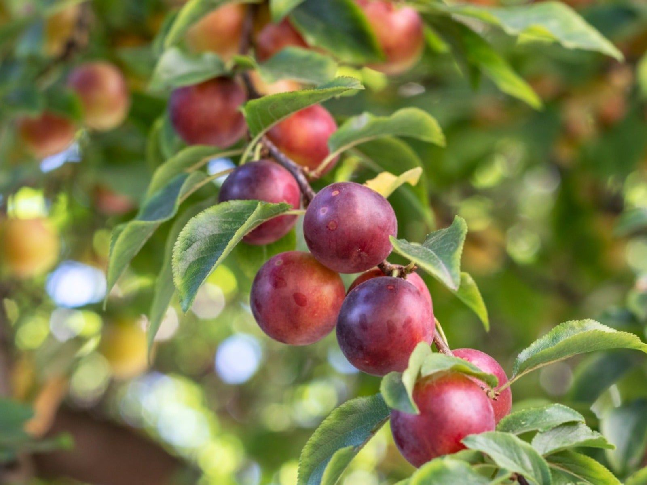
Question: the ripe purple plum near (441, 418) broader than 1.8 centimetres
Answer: yep

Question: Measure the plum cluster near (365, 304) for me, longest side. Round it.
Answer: 12 centimetres

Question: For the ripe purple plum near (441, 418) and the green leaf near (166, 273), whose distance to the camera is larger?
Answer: the green leaf

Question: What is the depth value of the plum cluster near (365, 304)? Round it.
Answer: 37 centimetres

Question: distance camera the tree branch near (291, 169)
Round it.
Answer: 45 centimetres

